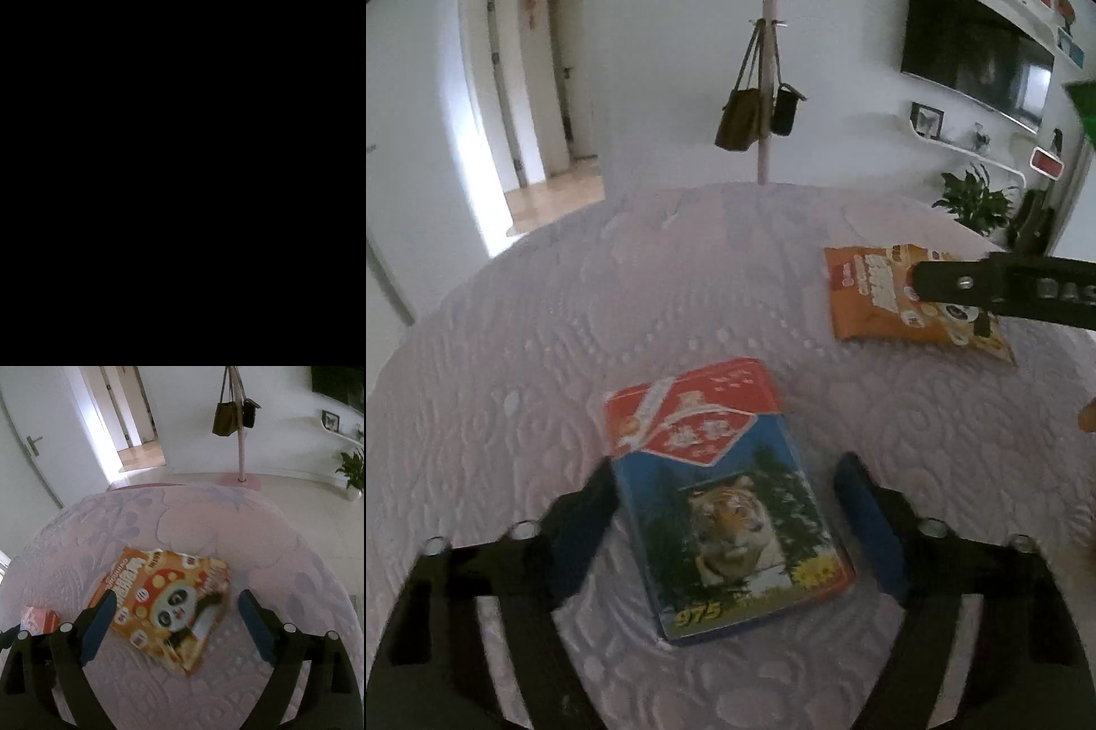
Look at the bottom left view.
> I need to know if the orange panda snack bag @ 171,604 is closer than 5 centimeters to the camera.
no
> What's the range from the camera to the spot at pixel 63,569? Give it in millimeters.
about 179 millimeters
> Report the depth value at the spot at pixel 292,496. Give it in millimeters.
about 1152 millimeters
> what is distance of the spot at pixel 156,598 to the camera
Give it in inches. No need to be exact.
about 5 inches
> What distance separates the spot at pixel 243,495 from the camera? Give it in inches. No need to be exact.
about 7 inches
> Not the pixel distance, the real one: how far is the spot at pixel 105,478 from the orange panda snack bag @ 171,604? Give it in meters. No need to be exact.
about 2.01 meters
